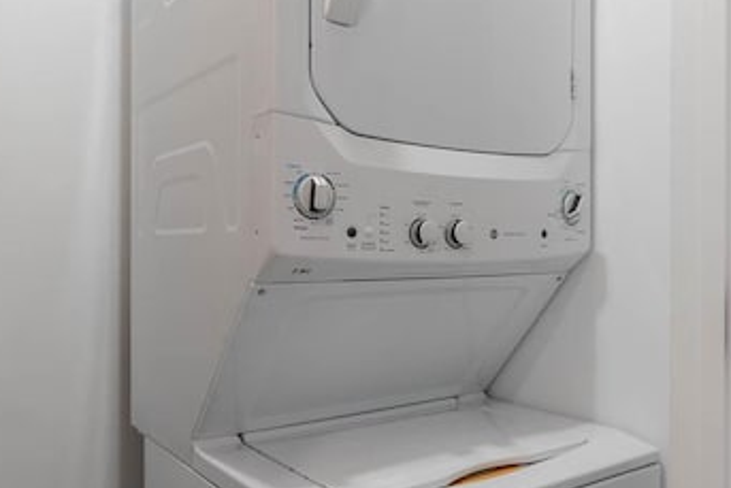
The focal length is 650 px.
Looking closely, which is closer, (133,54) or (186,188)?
(186,188)

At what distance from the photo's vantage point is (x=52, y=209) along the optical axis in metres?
1.67

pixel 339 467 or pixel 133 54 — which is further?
pixel 133 54

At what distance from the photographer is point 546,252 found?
145 centimetres

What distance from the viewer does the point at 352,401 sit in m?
1.45

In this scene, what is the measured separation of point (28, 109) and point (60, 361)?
0.65 metres

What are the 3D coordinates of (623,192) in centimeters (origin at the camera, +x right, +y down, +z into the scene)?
(58, -11, 151)

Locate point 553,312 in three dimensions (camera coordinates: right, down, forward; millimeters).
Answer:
(474, 178, 1665)

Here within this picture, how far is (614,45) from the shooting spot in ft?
5.11

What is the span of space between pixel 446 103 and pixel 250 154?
415mm

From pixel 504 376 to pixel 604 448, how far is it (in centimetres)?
44

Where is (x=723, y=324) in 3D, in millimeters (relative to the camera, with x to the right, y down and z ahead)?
(683, 159, 1263)

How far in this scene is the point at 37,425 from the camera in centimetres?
161

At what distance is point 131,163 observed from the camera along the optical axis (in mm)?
1756

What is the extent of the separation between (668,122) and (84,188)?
142 centimetres

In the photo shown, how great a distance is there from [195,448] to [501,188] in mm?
823

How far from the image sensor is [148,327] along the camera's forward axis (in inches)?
60.3

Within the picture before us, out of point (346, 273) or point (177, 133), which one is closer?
point (346, 273)

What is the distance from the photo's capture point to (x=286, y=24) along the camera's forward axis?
1.08 metres

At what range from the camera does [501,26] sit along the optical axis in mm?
1414

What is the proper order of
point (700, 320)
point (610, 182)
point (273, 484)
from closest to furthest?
point (273, 484) → point (700, 320) → point (610, 182)

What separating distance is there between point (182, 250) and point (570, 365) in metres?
0.96

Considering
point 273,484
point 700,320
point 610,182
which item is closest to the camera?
point 273,484
